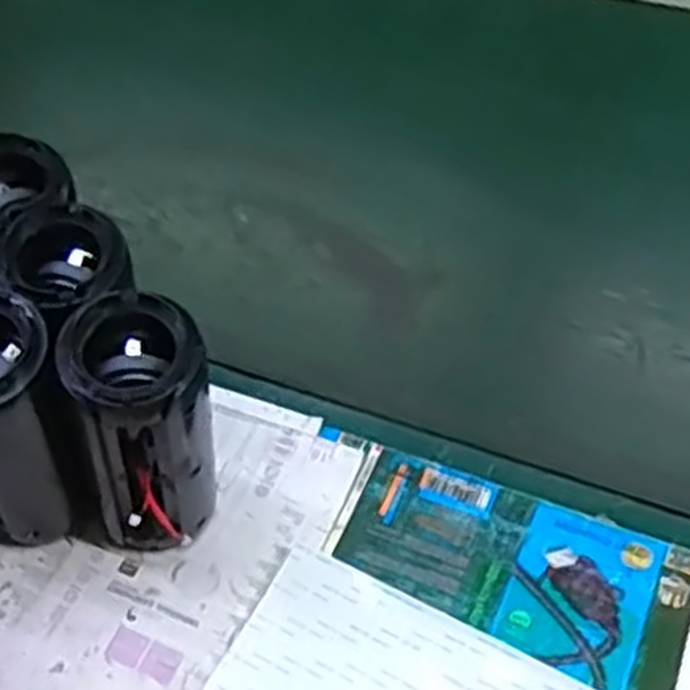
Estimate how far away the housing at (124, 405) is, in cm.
47.0
